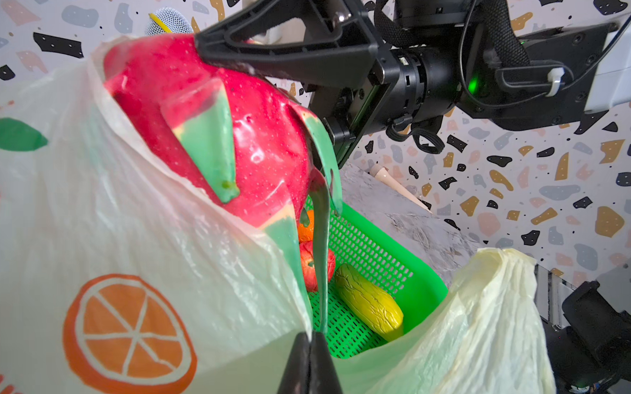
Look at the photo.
1. Estimate the true distance between the plastic bag at x=88, y=217 and pixel x=288, y=125.
Approx. 89 mm
2. Estimate the true distance between pixel x=400, y=250 and pixel x=337, y=7.
Approx. 301 mm
3. Estimate the true distance between pixel x=499, y=254 and pixel x=491, y=115.
Approx. 104 mm
4. Estimate the true distance between pixel x=35, y=12 and pixel x=397, y=108.
Approx. 521 mm
